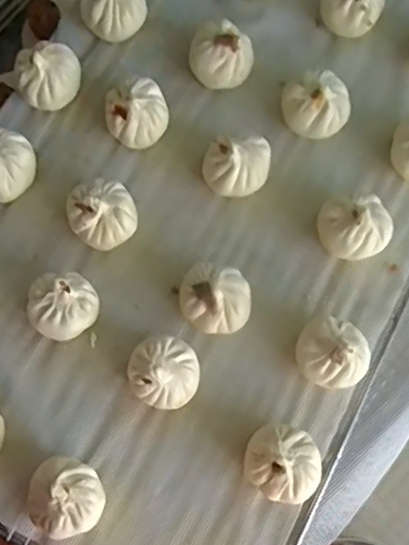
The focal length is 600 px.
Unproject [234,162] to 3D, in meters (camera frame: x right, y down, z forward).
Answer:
(0.024, -0.086, 0.498)

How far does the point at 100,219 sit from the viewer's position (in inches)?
19.05

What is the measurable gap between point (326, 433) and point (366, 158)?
244 mm

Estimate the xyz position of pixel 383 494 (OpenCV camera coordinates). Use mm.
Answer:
(160, 198, 513)

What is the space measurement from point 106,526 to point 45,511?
52 millimetres

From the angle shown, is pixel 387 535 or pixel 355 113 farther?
pixel 355 113

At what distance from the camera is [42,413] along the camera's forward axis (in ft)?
1.50

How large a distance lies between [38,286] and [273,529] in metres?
0.26

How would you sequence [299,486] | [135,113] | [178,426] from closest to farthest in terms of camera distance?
1. [299,486]
2. [178,426]
3. [135,113]

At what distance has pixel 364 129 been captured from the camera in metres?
0.55

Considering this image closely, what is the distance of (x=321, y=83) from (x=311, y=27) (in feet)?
0.36

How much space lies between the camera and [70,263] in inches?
20.03

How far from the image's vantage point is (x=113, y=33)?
0.57 metres

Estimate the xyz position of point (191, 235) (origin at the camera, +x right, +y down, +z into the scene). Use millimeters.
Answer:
(-11, -29, 518)

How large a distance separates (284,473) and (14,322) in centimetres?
25.0

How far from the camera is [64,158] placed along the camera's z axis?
0.54 m

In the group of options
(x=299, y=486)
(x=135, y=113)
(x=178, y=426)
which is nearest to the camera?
(x=299, y=486)

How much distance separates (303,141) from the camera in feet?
1.80

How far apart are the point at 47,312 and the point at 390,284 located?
0.912 ft

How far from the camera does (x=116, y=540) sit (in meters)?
0.42

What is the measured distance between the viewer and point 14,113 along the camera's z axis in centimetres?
56.1

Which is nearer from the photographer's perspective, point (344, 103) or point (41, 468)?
point (41, 468)

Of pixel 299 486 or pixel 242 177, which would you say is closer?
pixel 299 486
